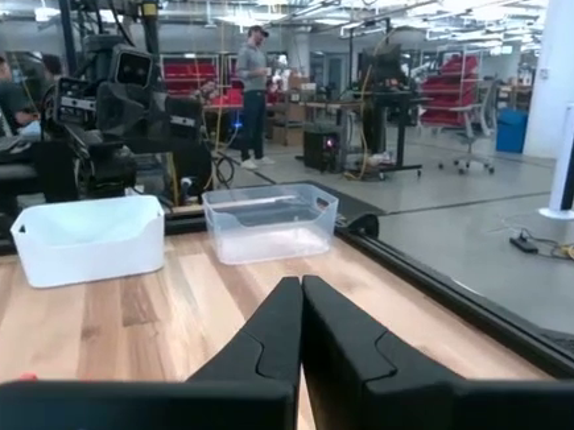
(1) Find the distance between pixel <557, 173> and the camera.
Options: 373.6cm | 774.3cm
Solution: 373.6cm
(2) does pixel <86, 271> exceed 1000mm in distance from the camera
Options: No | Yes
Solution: No
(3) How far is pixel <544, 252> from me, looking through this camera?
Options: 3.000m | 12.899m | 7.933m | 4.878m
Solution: 3.000m
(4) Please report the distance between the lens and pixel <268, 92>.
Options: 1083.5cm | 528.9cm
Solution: 528.9cm
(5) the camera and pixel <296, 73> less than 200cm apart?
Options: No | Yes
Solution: No
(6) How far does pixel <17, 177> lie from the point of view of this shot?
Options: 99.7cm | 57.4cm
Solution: 99.7cm
